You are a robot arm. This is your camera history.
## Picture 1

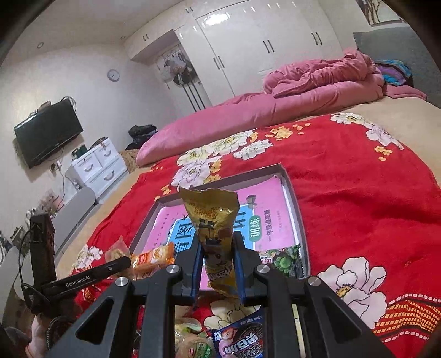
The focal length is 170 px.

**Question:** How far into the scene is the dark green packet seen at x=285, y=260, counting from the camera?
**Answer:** around 164 millimeters

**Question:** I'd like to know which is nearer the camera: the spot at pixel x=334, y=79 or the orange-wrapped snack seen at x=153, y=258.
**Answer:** the orange-wrapped snack seen at x=153, y=258

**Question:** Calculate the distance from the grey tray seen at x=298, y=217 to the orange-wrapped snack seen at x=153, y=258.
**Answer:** around 223 millimeters

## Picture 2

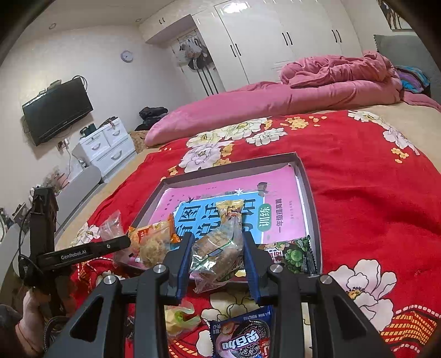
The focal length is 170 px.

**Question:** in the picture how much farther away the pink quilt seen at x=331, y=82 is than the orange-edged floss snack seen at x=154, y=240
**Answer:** around 249 millimeters

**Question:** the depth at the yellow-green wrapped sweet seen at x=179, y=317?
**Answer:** around 143 millimeters

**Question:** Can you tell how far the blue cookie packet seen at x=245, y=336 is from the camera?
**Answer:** around 106 millimeters

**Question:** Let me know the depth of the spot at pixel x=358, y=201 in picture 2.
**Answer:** around 175 millimeters

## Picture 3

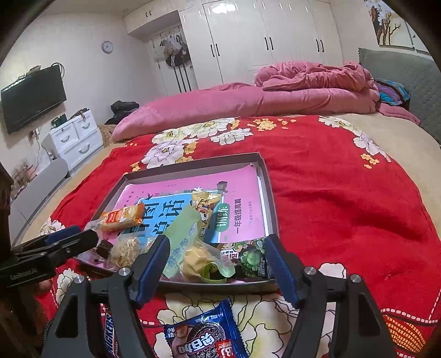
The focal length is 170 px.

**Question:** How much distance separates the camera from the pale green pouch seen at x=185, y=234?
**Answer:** around 180 millimeters

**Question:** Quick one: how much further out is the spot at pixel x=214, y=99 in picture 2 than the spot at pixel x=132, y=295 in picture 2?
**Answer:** around 654 millimeters

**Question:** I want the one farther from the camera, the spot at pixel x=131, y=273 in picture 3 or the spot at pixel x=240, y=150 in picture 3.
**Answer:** the spot at pixel x=240, y=150 in picture 3

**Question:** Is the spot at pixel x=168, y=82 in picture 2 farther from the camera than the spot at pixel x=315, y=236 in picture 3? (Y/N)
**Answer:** Y

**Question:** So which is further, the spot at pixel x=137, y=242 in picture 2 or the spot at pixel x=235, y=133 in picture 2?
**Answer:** the spot at pixel x=235, y=133 in picture 2

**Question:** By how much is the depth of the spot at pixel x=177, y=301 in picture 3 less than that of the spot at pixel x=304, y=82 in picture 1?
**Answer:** 386 millimeters

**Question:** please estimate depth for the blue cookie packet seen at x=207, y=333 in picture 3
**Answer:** around 104 millimeters

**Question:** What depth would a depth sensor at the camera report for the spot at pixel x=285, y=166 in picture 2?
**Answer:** around 290 millimeters

